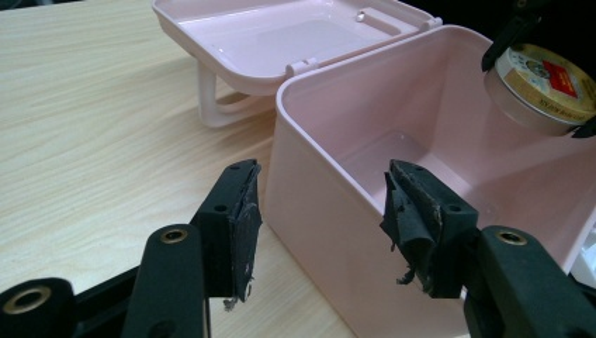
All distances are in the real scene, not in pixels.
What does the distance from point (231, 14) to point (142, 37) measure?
6.10 inches

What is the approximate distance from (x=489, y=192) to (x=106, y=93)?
405 millimetres

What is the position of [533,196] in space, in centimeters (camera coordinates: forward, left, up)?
(27.1, -21.3, -2.5)

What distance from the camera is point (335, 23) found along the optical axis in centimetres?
32.1

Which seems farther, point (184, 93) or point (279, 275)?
point (184, 93)

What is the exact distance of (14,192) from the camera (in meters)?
0.234

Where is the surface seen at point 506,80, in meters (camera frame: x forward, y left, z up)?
(0.199, -0.138, 0.057)

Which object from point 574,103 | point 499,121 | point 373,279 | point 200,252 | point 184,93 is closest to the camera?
point 200,252

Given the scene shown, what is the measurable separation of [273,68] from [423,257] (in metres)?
0.197

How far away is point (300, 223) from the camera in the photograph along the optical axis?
0.204m

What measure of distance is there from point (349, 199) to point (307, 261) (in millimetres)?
96

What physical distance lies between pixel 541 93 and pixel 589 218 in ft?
0.256

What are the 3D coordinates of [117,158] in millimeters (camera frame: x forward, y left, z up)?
(269, 159, 9)

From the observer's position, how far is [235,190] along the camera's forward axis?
8.4 centimetres

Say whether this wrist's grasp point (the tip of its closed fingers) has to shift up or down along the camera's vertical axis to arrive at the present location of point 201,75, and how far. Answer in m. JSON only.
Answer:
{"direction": "up", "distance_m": 0.081}

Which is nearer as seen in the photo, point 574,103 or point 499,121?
point 574,103

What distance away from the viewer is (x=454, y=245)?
7.6 centimetres

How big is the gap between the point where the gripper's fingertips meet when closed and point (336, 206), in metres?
0.051

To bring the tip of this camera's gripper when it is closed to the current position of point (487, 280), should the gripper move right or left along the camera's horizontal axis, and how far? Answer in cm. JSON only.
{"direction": "right", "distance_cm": 3.1}

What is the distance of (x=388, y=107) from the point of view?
0.981 ft

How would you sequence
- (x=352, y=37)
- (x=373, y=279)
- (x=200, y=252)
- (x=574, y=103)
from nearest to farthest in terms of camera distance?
1. (x=200, y=252)
2. (x=373, y=279)
3. (x=574, y=103)
4. (x=352, y=37)

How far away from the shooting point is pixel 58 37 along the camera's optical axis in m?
0.350

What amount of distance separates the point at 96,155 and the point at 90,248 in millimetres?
88

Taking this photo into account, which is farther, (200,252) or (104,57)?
(104,57)

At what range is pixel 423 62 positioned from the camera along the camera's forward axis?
0.278m

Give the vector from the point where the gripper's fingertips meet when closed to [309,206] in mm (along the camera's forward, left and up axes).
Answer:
(71, 3, -16)

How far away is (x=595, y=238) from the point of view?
0.525 ft
